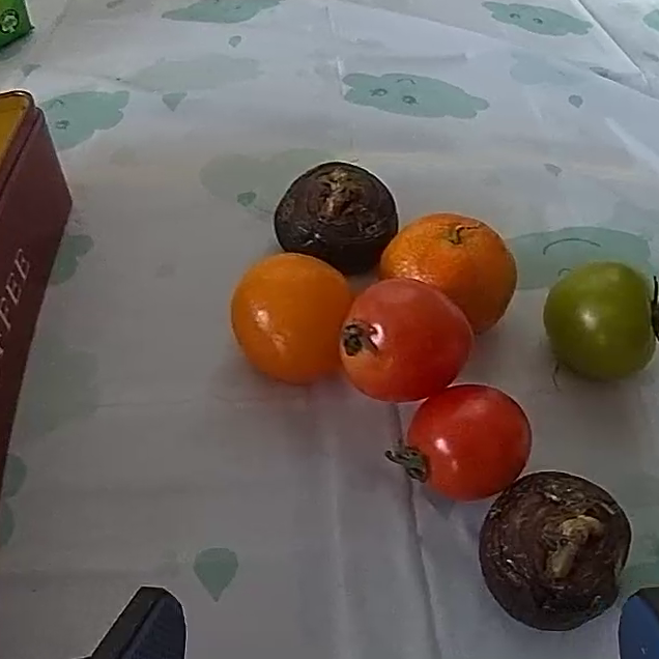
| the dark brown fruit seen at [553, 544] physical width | 0.04 m |
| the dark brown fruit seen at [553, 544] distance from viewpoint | 0.14 m |
